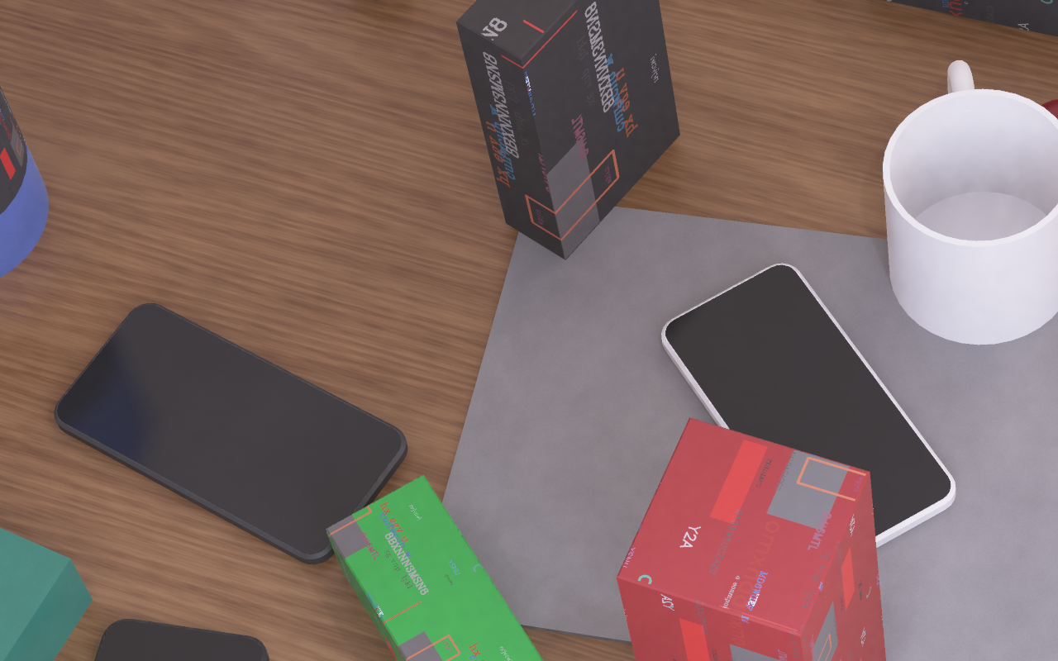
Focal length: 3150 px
If I'm looking through this camera, how far away is the phone @ (231, 431)?
Around 146 centimeters.
depth of the surface at (550, 245)
Around 149 centimeters.
Find the depth of the box @ (569, 106).
Around 142 centimeters.
How far off is the box @ (569, 106) from the phone @ (231, 431)?
Around 22 centimeters.
Quick one: depth of the mug @ (974, 194)?
Around 148 centimeters.
Need depth of the surface at (1048, 449) from the camera.
Around 140 centimeters.
How far does the surface at (930, 2) lie from the point of view of this shot?
Around 154 centimeters.
